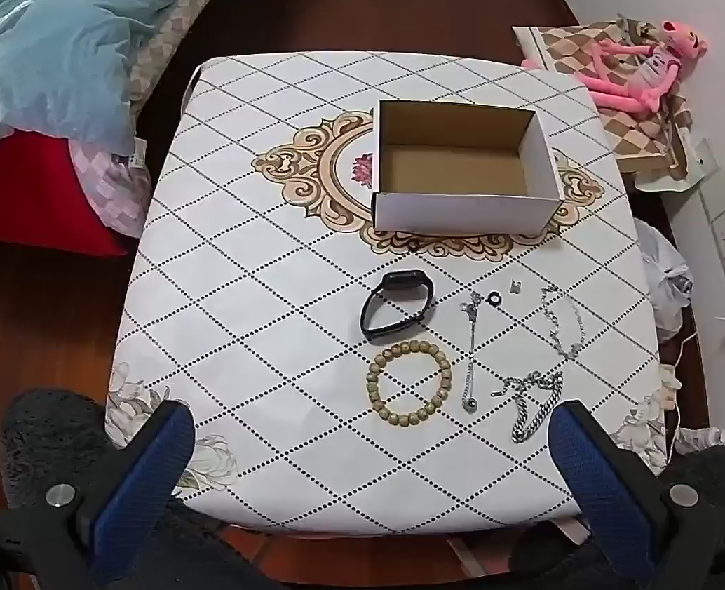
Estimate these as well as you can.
Q1. What distance separates the point at (x=472, y=191) from the camera? Use a full sentence.
A1. Looking through the camera, the point at (x=472, y=191) is about 44.6 cm away.

Q2. What distance separates the point at (x=593, y=205) from the camera? Use a full sentence.
A2. Looking through the camera, the point at (x=593, y=205) is about 44.6 cm away.

Q3. What distance separates the point at (x=469, y=290) from the camera? Use a full sentence.
A3. Looking through the camera, the point at (x=469, y=290) is about 41.0 cm away.

Q4. What distance separates the point at (x=409, y=172) from the camera? Use a full sentence.
A4. Looking through the camera, the point at (x=409, y=172) is about 45.5 cm away.

Q5. What distance separates the point at (x=407, y=112) from the camera? Use a full sentence.
A5. Looking through the camera, the point at (x=407, y=112) is about 42.4 cm away.

